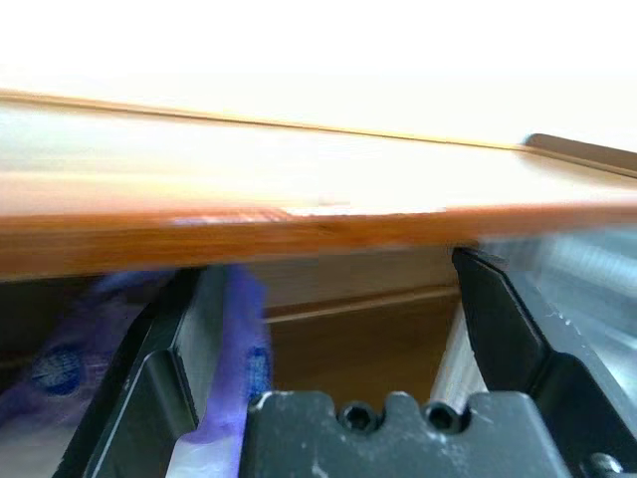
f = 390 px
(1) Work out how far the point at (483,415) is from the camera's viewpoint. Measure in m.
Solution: 0.059 metres
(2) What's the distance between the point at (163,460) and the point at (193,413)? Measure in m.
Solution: 0.010 metres
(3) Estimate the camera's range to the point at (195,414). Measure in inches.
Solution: 3.1 inches
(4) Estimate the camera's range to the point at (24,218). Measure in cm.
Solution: 6.9 centimetres
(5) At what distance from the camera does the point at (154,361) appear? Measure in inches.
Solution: 2.7 inches
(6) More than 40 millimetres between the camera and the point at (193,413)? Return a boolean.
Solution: true
